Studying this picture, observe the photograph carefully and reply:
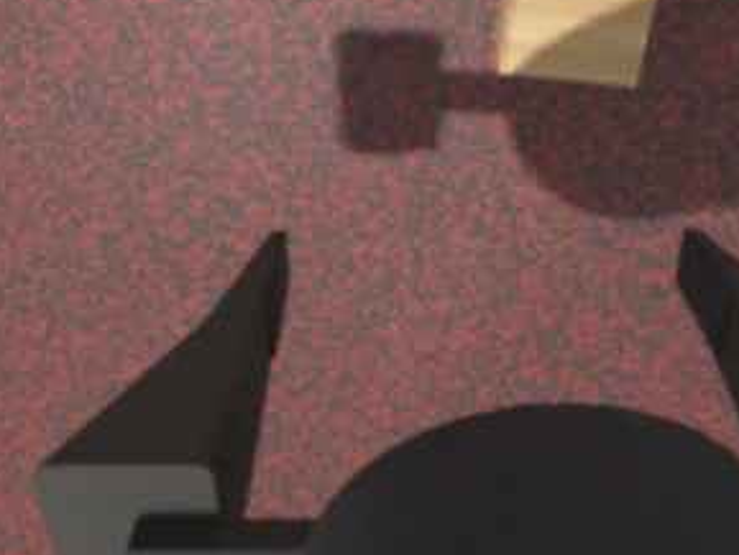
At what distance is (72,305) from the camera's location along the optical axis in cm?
26.5

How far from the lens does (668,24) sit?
0.191 m

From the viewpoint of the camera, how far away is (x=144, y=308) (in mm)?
262

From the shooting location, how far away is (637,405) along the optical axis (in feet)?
0.861
